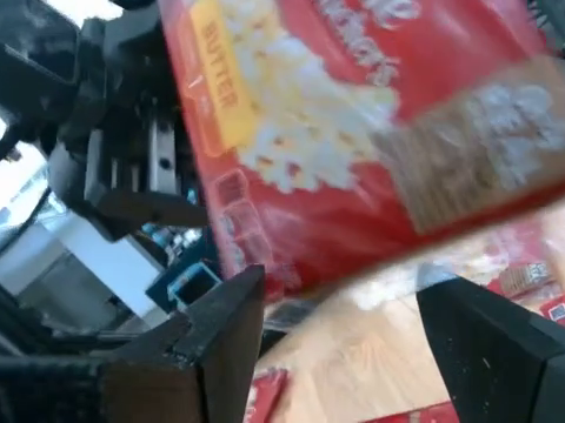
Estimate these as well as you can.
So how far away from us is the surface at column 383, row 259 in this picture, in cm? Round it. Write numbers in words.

Nine centimetres

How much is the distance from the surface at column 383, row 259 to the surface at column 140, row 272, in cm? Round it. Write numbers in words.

Three hundred ninety-nine centimetres

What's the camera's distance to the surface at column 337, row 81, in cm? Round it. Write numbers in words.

Eleven centimetres

